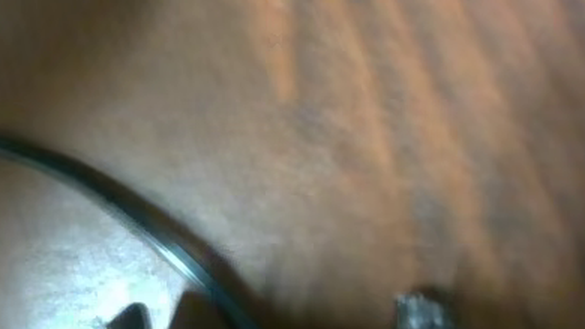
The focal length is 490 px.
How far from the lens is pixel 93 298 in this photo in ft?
0.35

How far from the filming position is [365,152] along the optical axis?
10.7cm

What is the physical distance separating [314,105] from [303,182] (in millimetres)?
17

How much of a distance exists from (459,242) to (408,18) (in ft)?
0.17

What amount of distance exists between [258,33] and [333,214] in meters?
0.04

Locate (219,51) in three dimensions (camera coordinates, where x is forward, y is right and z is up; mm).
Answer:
(113, -17, 26)

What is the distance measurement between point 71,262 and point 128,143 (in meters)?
0.03

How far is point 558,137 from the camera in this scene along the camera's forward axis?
106mm

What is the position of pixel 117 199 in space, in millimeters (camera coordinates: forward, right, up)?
(109, -40, -8)

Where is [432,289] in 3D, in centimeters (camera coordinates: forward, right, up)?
(10.2, 2.9, -2.6)

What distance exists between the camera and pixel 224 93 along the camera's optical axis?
0.11m

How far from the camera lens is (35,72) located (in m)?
0.12

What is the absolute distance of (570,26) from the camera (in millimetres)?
109

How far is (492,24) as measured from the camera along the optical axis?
0.362 ft

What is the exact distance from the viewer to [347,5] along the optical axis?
113 millimetres

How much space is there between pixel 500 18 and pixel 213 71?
65 mm

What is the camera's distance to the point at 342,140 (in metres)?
0.11
